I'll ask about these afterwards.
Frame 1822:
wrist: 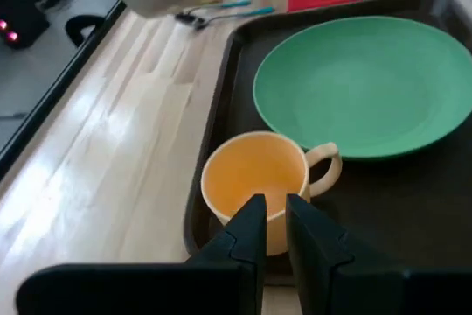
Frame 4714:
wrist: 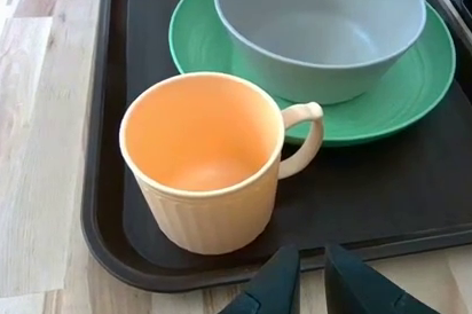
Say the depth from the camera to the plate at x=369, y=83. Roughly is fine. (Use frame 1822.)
15 inches
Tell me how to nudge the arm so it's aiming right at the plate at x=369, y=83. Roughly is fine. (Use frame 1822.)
Right 6 inches, up 1 inch
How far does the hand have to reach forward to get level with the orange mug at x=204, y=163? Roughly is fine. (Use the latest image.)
6 inches
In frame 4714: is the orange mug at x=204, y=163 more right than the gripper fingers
No
